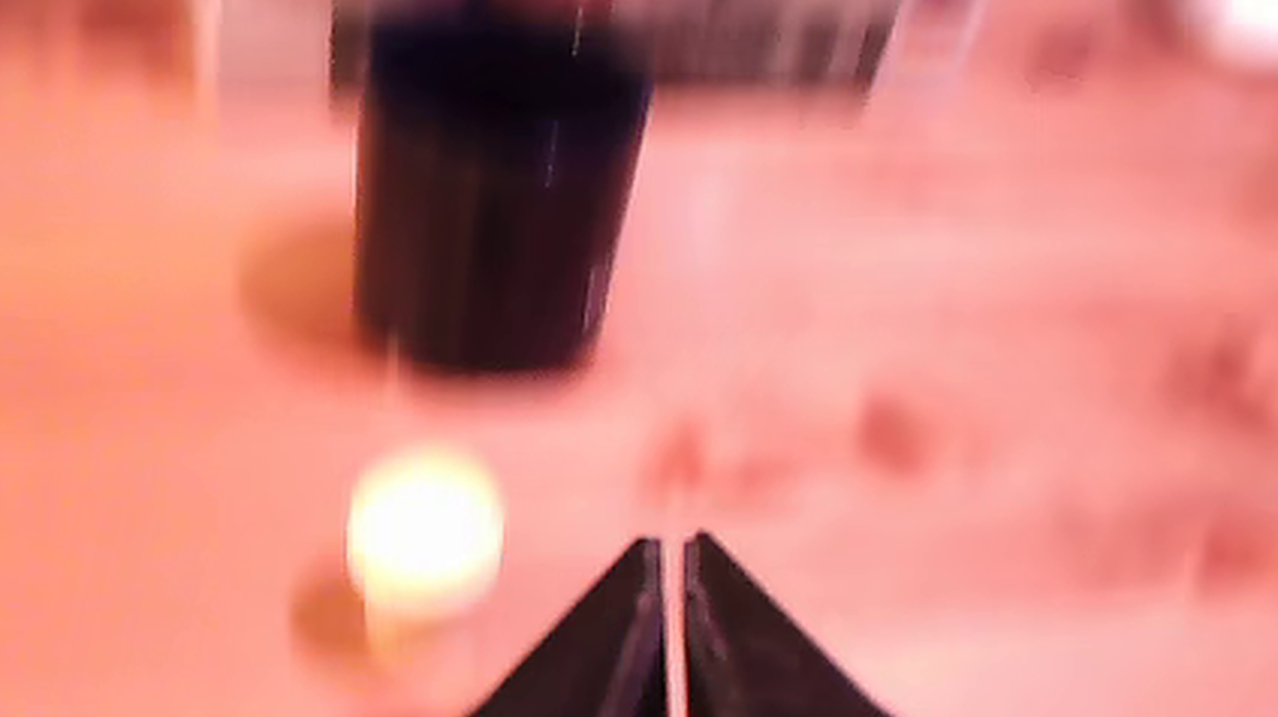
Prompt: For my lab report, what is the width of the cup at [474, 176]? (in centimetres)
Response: 7.5 cm

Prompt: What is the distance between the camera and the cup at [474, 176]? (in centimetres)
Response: 35.8 cm

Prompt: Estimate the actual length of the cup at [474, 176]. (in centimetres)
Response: 10.9 cm

